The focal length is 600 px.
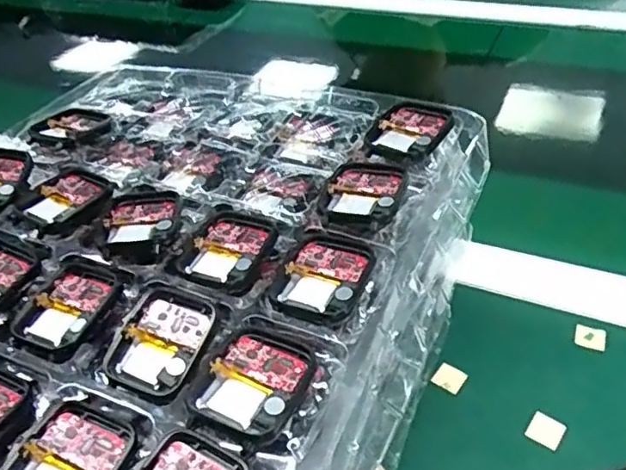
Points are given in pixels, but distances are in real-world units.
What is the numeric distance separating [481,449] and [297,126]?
208 mm

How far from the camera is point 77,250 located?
283 mm

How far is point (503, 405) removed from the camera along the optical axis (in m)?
0.329

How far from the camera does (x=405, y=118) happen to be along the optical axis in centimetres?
33.4

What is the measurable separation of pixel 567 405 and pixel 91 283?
0.253 metres

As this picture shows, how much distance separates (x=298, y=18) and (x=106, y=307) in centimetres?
78.7

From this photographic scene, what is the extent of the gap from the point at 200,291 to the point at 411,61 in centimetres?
99.8

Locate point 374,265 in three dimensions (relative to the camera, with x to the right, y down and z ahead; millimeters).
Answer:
(26, 13, 259)

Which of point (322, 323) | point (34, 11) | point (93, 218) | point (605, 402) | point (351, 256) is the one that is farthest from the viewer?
point (34, 11)

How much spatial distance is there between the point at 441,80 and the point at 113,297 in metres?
1.052

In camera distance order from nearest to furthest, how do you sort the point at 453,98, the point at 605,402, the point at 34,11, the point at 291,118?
the point at 605,402, the point at 291,118, the point at 34,11, the point at 453,98

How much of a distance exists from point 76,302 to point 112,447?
7.5 cm

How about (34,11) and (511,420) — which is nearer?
(511,420)

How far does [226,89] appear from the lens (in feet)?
1.275

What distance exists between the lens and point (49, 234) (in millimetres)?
287

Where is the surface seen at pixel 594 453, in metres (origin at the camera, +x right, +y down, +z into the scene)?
(0.139, 0.108, 0.302)

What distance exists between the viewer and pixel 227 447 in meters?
0.197

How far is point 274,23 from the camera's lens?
946 millimetres

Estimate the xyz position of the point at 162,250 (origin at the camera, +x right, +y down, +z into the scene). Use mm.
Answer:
(-69, 7, 270)

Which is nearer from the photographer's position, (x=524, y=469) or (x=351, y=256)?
(x=351, y=256)

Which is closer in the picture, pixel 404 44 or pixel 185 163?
pixel 185 163

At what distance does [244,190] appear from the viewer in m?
0.320

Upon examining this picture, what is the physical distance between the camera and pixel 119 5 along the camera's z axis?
2.789 ft
